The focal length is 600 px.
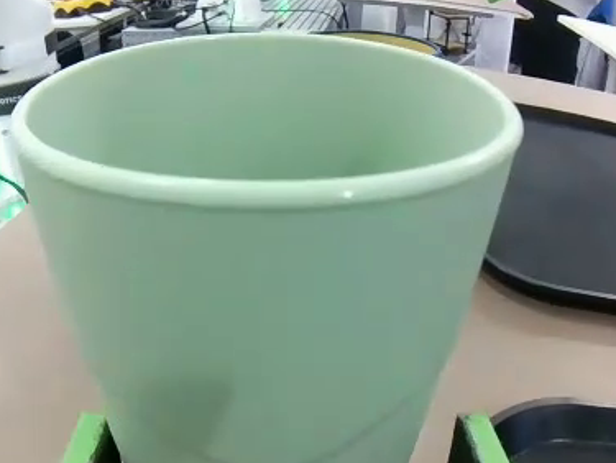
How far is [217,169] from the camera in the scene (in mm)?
130

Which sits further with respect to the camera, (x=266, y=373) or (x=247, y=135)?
(x=247, y=135)

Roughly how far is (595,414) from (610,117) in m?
0.520

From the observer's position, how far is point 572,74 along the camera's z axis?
183.8 cm

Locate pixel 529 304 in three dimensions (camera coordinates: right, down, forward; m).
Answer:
(0.124, 0.039, 0.315)

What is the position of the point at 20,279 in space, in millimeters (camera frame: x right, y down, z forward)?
(-168, 26, 319)

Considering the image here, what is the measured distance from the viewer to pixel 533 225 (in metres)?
0.387

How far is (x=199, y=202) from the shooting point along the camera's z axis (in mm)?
61

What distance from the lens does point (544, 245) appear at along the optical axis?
0.366 meters

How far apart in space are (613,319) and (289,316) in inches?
11.65

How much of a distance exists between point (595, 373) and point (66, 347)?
264 millimetres

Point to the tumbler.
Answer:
(257, 289)

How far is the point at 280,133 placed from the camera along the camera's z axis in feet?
0.424

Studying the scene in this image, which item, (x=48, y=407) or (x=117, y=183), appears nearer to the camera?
(x=117, y=183)

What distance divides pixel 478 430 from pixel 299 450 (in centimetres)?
5.1

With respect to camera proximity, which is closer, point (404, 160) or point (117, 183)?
point (117, 183)

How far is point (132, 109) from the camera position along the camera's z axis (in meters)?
0.114

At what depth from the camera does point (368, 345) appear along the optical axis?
78 mm
